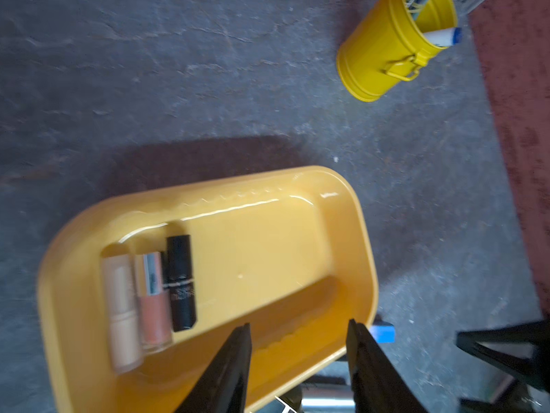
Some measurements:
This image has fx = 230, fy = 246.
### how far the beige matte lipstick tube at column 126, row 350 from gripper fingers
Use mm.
168

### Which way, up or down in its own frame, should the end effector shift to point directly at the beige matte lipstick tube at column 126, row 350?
down

